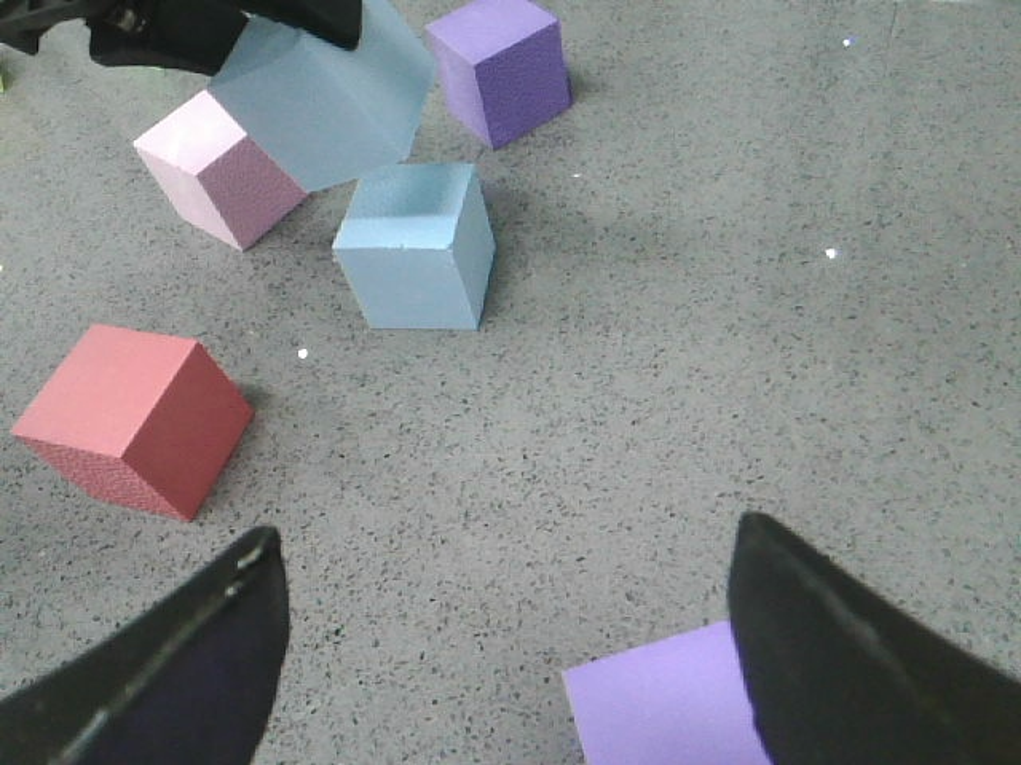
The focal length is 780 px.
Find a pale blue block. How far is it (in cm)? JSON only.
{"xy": [412, 247], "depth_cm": 36.1}
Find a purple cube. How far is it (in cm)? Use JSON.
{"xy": [498, 48], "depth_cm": 45.0}
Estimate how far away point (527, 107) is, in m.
0.484
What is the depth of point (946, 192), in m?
0.409
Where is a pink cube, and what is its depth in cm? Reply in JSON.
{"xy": [220, 182], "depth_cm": 43.9}
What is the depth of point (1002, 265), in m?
0.376
